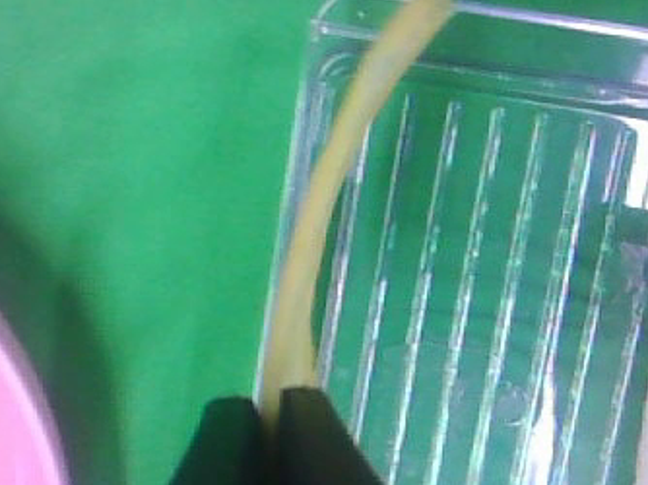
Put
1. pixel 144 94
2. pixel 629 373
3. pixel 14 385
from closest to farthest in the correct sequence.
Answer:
pixel 14 385 < pixel 144 94 < pixel 629 373

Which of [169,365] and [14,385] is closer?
[14,385]

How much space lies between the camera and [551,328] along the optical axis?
0.864ft

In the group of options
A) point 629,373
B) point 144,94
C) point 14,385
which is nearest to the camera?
point 14,385

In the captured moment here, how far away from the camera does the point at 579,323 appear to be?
263mm

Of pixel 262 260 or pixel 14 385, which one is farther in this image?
pixel 262 260

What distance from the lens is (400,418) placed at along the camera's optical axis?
26.6 centimetres

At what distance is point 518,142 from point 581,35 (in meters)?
0.03

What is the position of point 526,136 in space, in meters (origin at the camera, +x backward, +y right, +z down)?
(-0.253, 0.052, -0.027)

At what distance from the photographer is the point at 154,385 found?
26.2 centimetres

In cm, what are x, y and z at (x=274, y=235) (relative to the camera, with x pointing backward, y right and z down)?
(-25.4, -1.3, -0.2)

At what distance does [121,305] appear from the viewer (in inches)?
10.10

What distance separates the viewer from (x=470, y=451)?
10.60 inches

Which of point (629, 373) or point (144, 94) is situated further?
point (629, 373)

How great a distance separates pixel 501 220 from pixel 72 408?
0.412 feet

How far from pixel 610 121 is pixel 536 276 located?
0.144ft

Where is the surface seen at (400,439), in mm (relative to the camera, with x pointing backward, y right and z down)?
(-268, 21, 53)

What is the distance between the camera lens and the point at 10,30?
0.785 ft

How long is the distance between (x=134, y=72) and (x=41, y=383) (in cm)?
8.8

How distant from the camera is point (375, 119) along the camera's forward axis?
0.25 m

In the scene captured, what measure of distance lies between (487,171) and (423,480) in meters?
0.09

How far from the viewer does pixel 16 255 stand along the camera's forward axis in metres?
0.25

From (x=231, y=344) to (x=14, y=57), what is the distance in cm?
9.4
